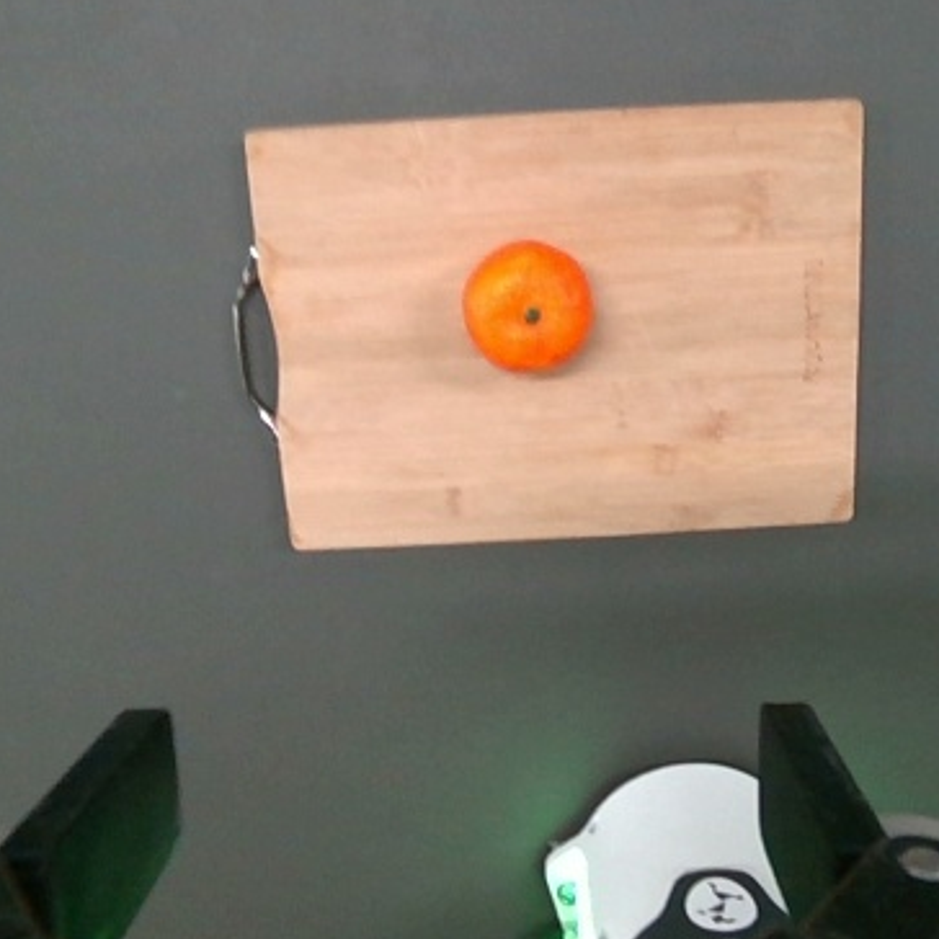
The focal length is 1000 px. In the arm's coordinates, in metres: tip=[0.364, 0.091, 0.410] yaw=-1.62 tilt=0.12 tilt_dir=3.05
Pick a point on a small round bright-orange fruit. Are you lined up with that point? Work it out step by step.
Small round bright-orange fruit: at (530, 305)
Spot straight below the gripper: (516, 369)
Error right in the image ≈ 0.007 m
Error up in the image ≈ 0.032 m
Image right, in the arm's axes = (cos(yaw), sin(yaw)) = (cos(-1.62), sin(-1.62)) = (-0.049, -0.999)
Image up, in the arm's axes = (-sin(yaw), cos(yaw)) = (0.999, -0.049)
Move = error right × image right + error up × image up = 0.007 × (-0.049, -0.999) + 0.032 × (0.999, -0.049) = (0.032, -0.009) m
Target = tip + move = (0.364, 0.091) + (0.032, -0.009) = (0.396, 0.082) m
Length of the move = √(0.032² + (-0.009)²) = 0.033 m
Lined up (within 0.02 m)? 0.033 ≥ 0.02, so no
